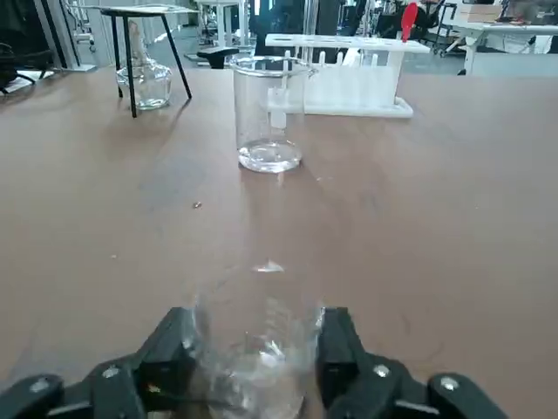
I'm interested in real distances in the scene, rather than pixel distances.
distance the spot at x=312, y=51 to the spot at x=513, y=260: 0.362 meters.
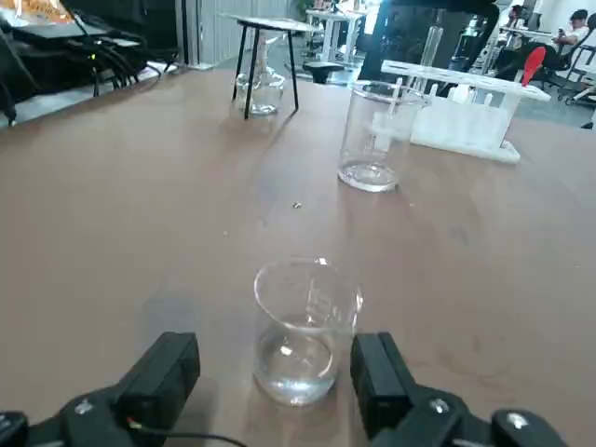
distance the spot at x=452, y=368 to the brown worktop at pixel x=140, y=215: 0.258 meters.
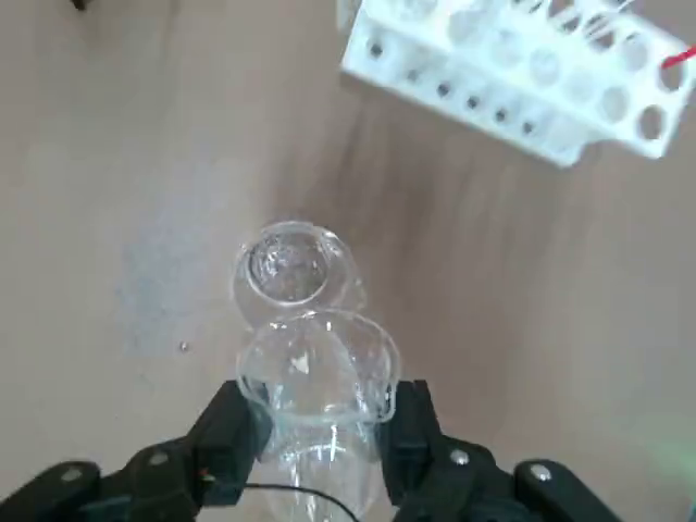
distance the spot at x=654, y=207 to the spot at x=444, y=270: 0.220 meters.
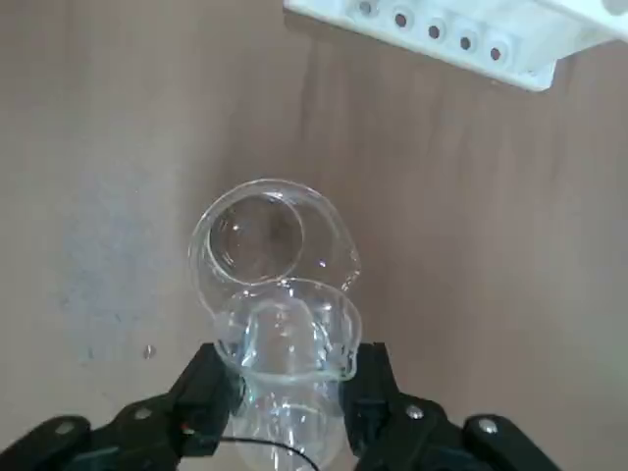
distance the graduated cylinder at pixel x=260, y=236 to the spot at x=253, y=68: 0.116 meters.
